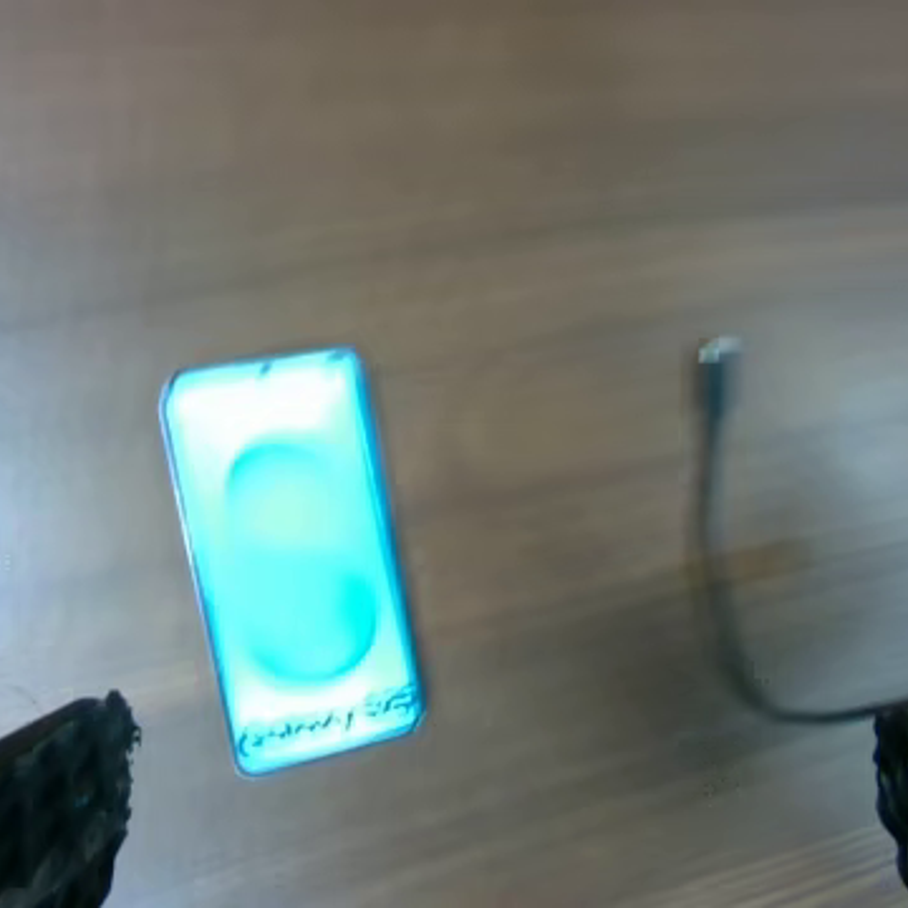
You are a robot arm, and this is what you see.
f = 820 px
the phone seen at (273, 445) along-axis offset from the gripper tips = 201 millimeters
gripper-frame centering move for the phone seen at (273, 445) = left by 90 millimeters and down by 57 millimeters
